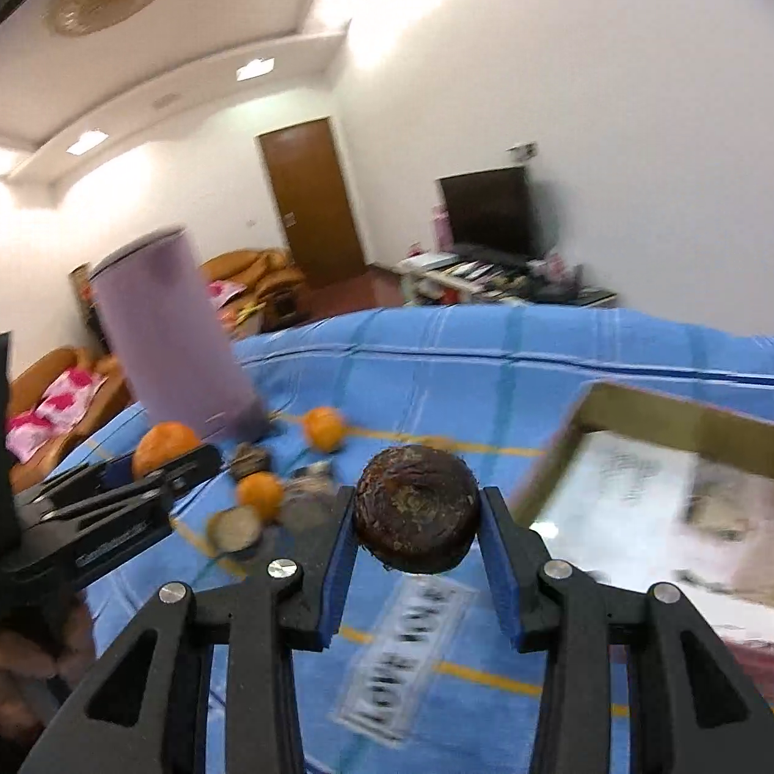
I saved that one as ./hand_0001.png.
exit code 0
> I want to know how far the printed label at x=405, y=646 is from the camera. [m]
roughly 0.155 metres
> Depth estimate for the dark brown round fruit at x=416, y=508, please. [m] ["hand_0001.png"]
roughly 0.099 metres
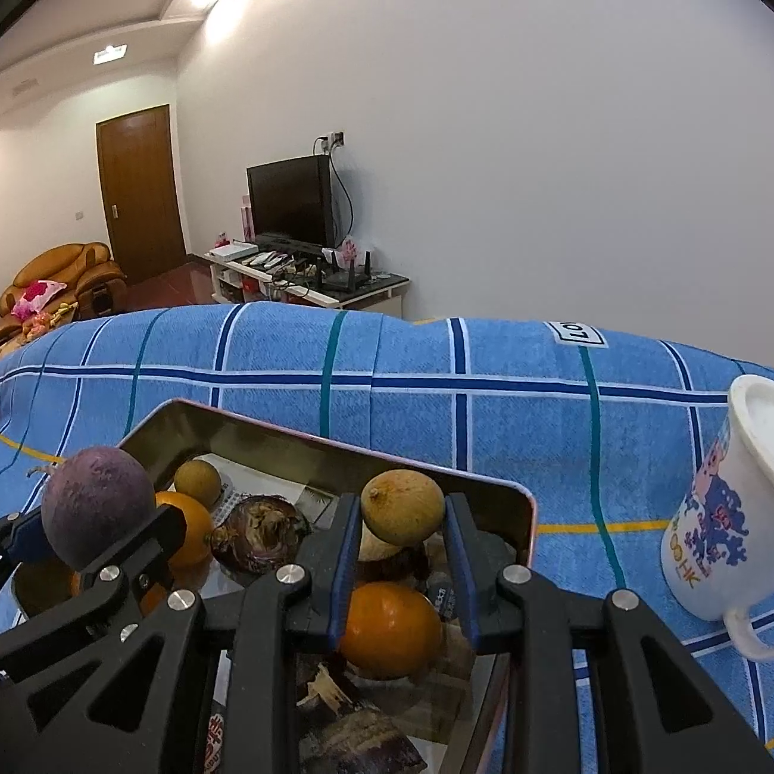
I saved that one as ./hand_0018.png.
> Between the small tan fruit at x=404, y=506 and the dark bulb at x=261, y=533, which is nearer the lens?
the small tan fruit
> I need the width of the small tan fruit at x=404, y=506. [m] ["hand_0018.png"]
roughly 0.026 metres
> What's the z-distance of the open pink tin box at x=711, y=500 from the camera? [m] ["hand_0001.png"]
roughly 0.175 metres
